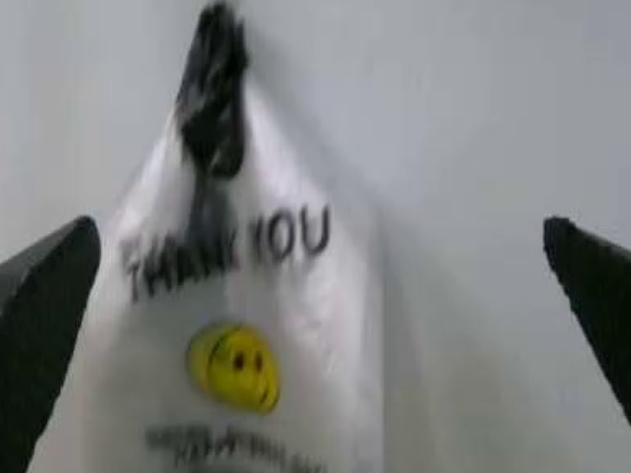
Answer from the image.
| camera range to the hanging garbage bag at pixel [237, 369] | 49.4 centimeters |
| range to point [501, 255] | 42.5 centimeters |
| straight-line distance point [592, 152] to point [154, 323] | 38.9 centimeters |
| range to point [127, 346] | 51.3 centimeters |
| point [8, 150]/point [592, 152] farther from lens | Point [8, 150] |
